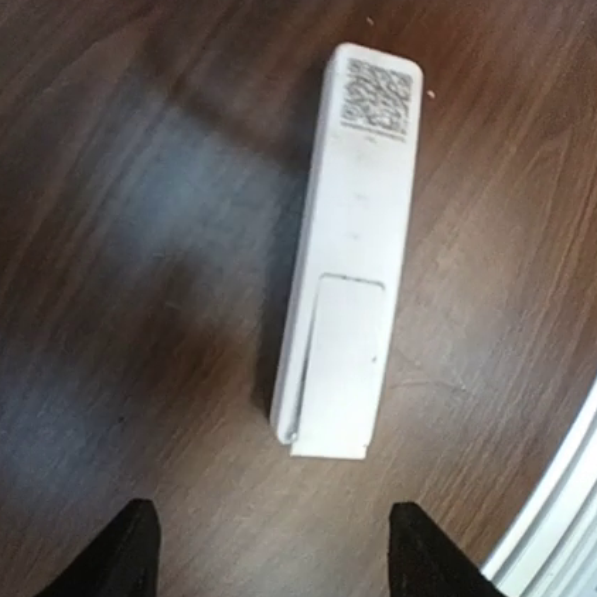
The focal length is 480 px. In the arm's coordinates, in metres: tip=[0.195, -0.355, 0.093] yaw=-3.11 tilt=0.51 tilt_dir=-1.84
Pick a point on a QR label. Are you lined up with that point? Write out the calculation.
QR label: pixel (377, 94)
Spot straight below the gripper: (236, 431)
Offset right in the image ≈ 0.047 m
Offset up in the image ≈ 0.125 m
Image right, in the arm's axes = (cos(yaw), sin(yaw)) = (cos(-3.11), sin(-3.11)) = (-1.000, -0.032)
Image up, in the arm's axes = (-sin(yaw), cos(yaw)) = (0.032, -1.000)
Move = offset right × image right + offset up × image up = 0.047 × (-1.000, -0.032) + 0.125 × (0.032, -1.000) = (-0.043, -0.127) m
Goal = tip + move = (0.195, -0.355) + (-0.043, -0.127) = (0.152, -0.482) m
Distance to move = √((-0.043)² + (-0.127)²) = 0.134 m
Lined up (within 0.02 m)? 0.134 ≥ 0.02, so no
